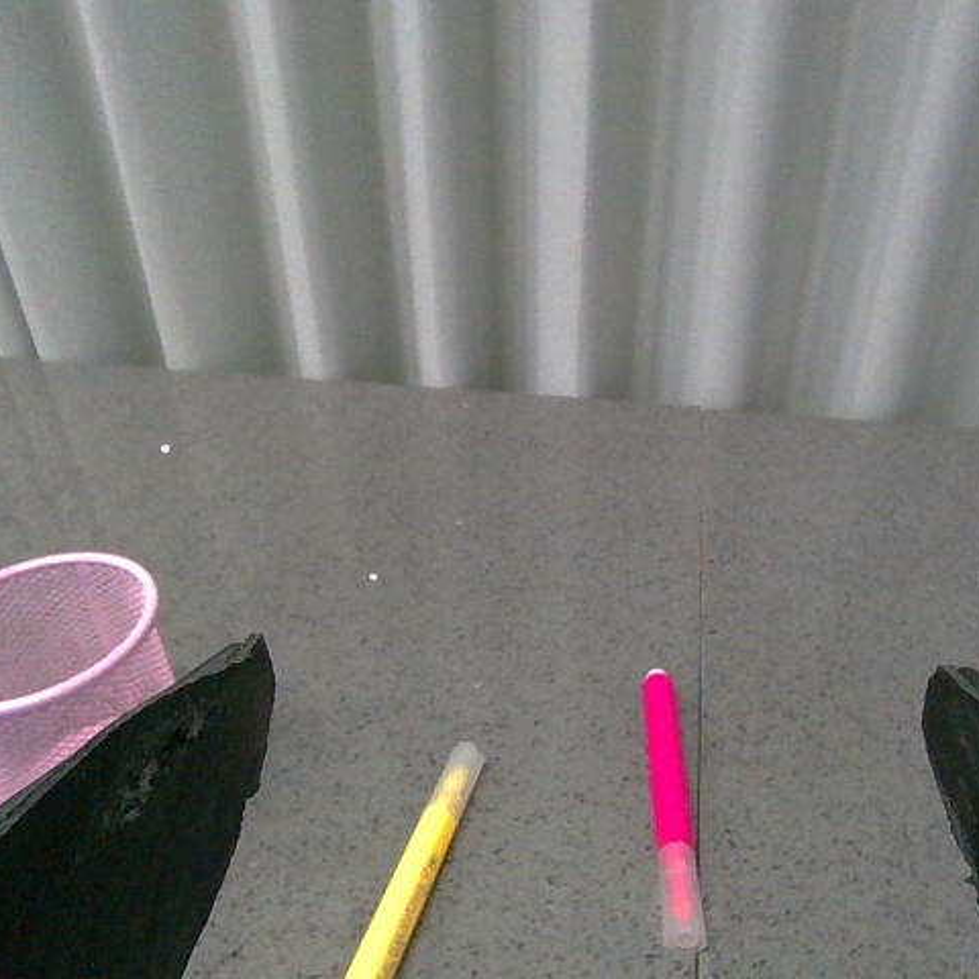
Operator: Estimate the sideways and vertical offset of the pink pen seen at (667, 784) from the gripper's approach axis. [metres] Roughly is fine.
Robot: The alignment correction needed for the pink pen seen at (667, 784) in the end effector's frame is 0.05 m right and 0.21 m down.
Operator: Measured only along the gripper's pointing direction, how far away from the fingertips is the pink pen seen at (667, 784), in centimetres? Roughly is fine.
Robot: Still 16 cm.
